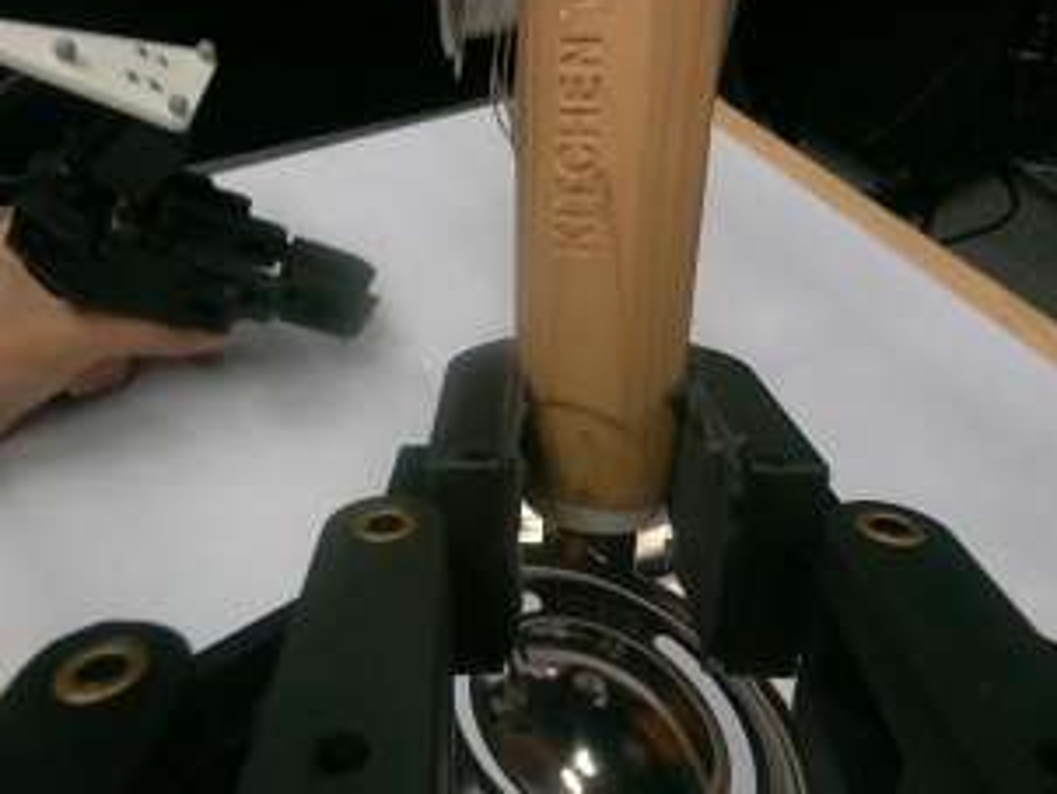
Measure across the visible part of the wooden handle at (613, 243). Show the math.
Actual size ≈ 2.1 cm
Opposite edges: (519, 243), (694, 243)
Size in the image = 694 - 519 = 175 px
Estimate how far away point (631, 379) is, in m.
0.094
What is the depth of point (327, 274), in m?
0.338
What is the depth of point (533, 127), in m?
0.089
